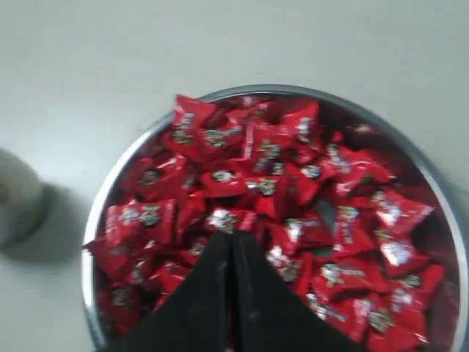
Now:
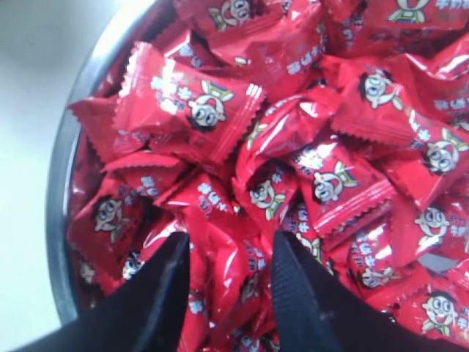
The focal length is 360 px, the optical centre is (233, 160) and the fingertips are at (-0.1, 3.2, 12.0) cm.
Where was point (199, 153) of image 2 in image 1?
[156, 243]
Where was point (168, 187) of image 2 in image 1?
[147, 273]
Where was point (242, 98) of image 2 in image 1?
[164, 206]
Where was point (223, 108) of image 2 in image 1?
[157, 213]
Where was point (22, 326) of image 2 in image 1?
out of view
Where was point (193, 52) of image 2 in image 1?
[138, 203]
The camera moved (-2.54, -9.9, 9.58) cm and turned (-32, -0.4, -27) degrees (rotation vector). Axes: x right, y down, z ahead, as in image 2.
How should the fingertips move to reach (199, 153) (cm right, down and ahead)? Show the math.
Match in image 1: (156, 243)
Lens distortion: small
With the camera's turn undone = (156, 243) rotated by (32, 0.4, 27) degrees = (173, -4)
Shift in y = -4 - 153 = -157 px
Pixels from centre = -4 - 160 = -164 px
Depth = (focal length * move down - pixels from centre * move ahead) / shift = (360 * (-9.9) - (-164) * 9.58) / (-157) = (-3564 - (-1571.12)) / (-157) = -1992.88 / (-157) = 12.7 cm
Right of the camera = (x - centre x) * depth / focal length = (199 - 233) * 12.7 / 360 = -1.2 cm
Down from the camera = (y - centre y) * depth / focal length = (153 - 160) * 12.7 / 360 = -0.2 cm
Offset = (right, down, depth) - fingertips = (-1.2, -0.2, 12.7) - (-0.1, 3.2, 12.0) = (-1.1, -3.4, 0.7) cm
Between the fingers? no
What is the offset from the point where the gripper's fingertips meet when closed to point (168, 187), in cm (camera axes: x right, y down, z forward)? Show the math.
Match in image 1: (147, 273)
Lens distortion: small
With the camera's turn undone = (147, 273) rotated by (32, 0.4, 27) degrees = (154, 22)
Shift in y = 22 - 187 = -165 px
Pixels from centre = 22 - 160 = -138 px
Depth = (focal length * move down - pixels from centre * move ahead) / shift = (360 * (-9.9) - (-138) * 9.58) / (-165) = (-3564 - (-1322.04)) / (-165) = -2241.96 / (-165) = 13.6 cm
Right of the camera = (x - centre x) * depth / focal length = (168 - 233) * 13.6 / 360 = -2.5 cm
Down from the camera = (y - centre y) * depth / focal length = (187 - 160) * 13.6 / 360 = 1.0 cm
Offset = (right, down, depth) - fingertips = (-2.5, 1.0, 13.6) - (-0.1, 3.2, 12.0) = (-2.4, -2.2, 1.6) cm
Between the fingers? no
